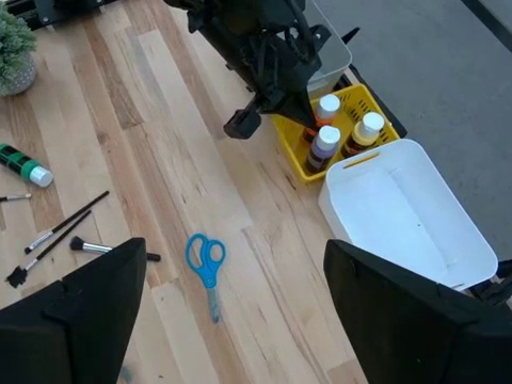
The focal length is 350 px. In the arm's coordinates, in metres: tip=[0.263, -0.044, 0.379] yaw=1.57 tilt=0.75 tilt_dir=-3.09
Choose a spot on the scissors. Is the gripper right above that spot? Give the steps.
Scissors: pixel (207, 270)
Going straight down, the gripper lands at: (226, 316)
Error right in the image ≈ -0.025 m
Error up in the image ≈ 0.061 m
Image right, in the arm's axes = (cos(yaw), sin(yaw)) = (cos(1.57), sin(1.57)) = (0.001, 1.000)
Image up, in the arm's axes = (-sin(yaw), cos(yaw)) = (-1.000, 0.001)
Move = error right × image right + error up × image up = -0.025 × (0.001, 1.000) + 0.061 × (-1.000, 0.001) = (-0.061, -0.025) m
Target = tip + move = (0.263, -0.044) + (-0.061, -0.025) = (0.202, -0.069) m
Length of the move = √((-0.061)² + (-0.025)²) = 0.066 m
Lined up (within 0.02 m)? 0.066 ≥ 0.02, so no
